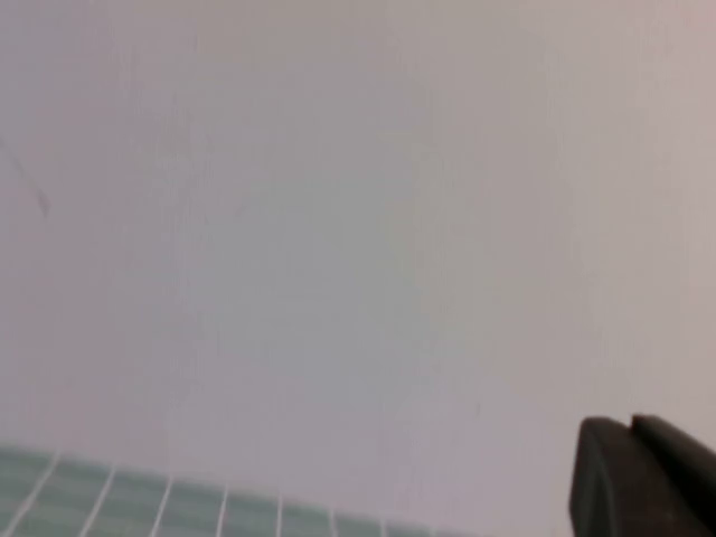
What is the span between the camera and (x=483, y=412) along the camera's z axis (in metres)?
0.623

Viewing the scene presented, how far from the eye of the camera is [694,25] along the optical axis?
1.781 ft

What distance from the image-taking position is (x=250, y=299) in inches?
22.51

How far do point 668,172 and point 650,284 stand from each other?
0.100m

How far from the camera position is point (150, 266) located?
55.4cm

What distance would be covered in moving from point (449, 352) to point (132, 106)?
33.4 centimetres

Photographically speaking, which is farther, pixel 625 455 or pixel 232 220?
pixel 232 220

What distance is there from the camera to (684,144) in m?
0.574

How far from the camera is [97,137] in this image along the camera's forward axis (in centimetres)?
52.4

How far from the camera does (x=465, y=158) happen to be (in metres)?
0.557

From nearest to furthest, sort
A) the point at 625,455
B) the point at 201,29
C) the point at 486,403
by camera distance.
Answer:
1. the point at 625,455
2. the point at 201,29
3. the point at 486,403

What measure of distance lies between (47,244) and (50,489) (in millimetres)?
196

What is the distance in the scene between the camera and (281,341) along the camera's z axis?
584 mm

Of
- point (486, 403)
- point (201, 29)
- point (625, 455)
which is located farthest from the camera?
point (486, 403)

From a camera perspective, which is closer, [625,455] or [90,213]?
[625,455]

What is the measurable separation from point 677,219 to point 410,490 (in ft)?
1.117

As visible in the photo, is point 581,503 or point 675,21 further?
point 675,21

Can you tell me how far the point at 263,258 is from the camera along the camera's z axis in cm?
56.4

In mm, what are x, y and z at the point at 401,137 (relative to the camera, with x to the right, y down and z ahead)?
(42, -113, 545)

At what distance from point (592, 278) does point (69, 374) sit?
457mm

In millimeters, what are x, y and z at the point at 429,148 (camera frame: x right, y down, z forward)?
(65, -105, 551)

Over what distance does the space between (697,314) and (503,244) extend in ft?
0.654

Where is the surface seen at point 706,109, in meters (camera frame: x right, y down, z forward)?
(0.297, -0.139, 0.566)
